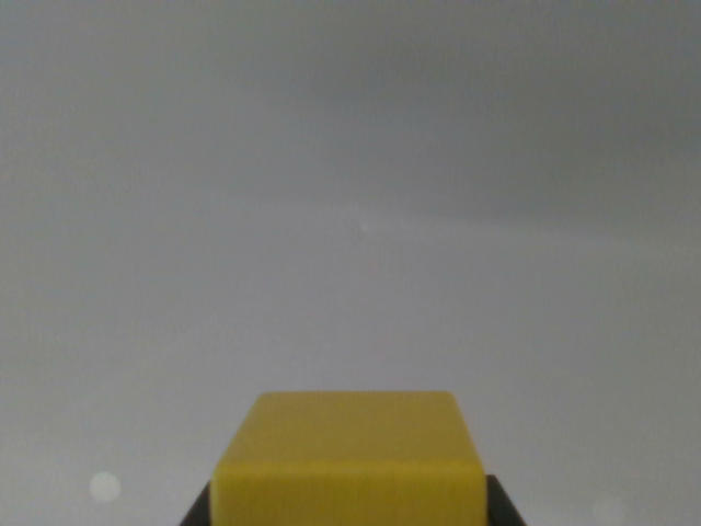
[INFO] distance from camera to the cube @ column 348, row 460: 105 mm
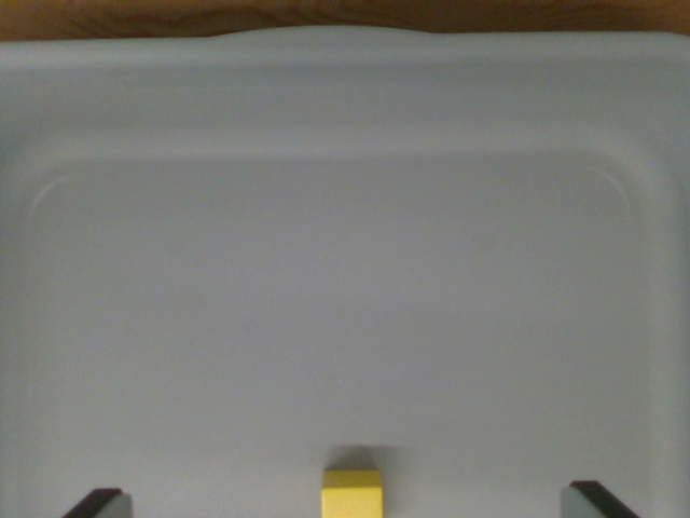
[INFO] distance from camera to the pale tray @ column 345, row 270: 528 mm
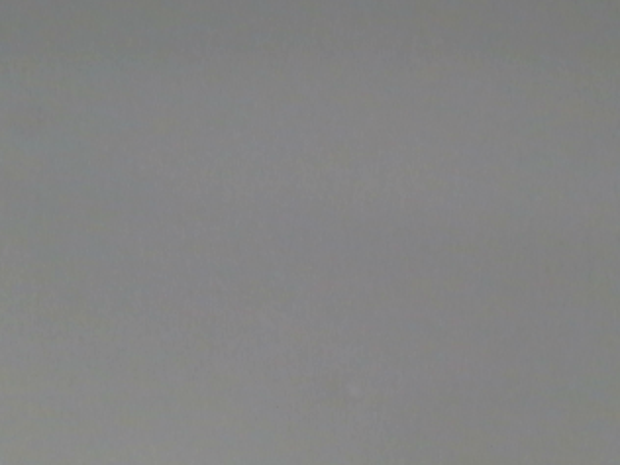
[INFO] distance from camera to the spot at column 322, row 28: 482 mm
